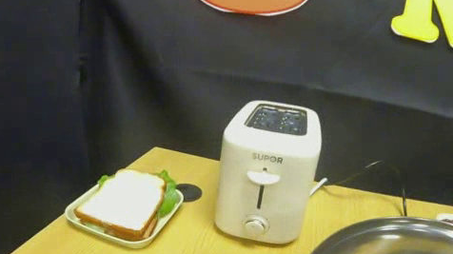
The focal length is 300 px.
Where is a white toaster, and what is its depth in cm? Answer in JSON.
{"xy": [274, 134], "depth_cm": 36.3}
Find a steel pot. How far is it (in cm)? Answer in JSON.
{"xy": [413, 253], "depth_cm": 25.2}
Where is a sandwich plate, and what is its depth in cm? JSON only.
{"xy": [88, 227], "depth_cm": 33.0}
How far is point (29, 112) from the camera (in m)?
0.500
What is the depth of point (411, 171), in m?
0.632
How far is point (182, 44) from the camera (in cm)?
59.9
